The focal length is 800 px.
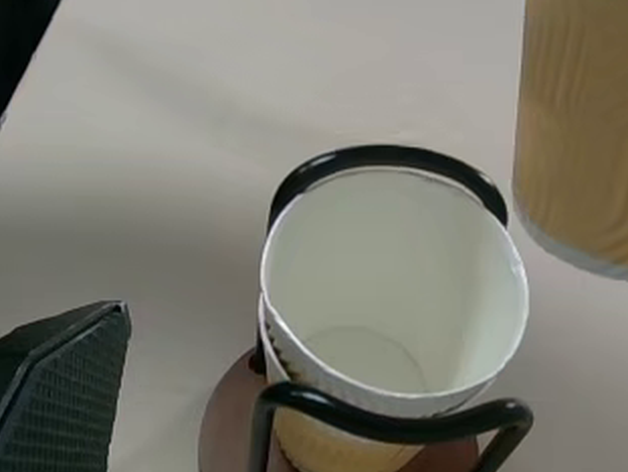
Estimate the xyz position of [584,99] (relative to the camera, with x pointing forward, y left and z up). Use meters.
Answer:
(0.170, -0.058, 0.029)

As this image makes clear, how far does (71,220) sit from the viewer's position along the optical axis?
1.148 ft

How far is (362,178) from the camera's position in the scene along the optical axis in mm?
233

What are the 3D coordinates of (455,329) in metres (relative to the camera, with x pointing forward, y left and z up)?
(0.262, -0.047, -0.031)

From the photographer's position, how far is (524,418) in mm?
200

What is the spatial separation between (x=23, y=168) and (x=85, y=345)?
11.72 inches

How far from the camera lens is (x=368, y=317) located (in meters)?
0.287

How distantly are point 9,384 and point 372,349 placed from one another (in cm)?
22.4

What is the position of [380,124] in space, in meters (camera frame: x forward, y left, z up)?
(0.410, -0.035, 0.057)

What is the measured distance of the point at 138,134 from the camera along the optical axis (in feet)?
1.263

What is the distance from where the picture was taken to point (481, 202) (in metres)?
0.233

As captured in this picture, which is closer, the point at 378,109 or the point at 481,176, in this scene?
the point at 481,176

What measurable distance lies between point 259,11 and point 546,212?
298 mm

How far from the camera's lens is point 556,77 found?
6.88 inches

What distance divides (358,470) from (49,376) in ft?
0.639

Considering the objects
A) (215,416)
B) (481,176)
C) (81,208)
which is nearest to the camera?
(481,176)

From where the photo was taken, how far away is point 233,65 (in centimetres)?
42.3

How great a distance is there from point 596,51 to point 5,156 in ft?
0.932

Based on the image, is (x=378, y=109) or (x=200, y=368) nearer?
(x=200, y=368)

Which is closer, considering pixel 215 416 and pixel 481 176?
pixel 481 176

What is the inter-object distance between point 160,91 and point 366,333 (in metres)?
0.183

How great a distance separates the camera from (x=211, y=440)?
0.292 meters

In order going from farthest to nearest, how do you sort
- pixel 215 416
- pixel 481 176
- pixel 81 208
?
pixel 81 208, pixel 215 416, pixel 481 176
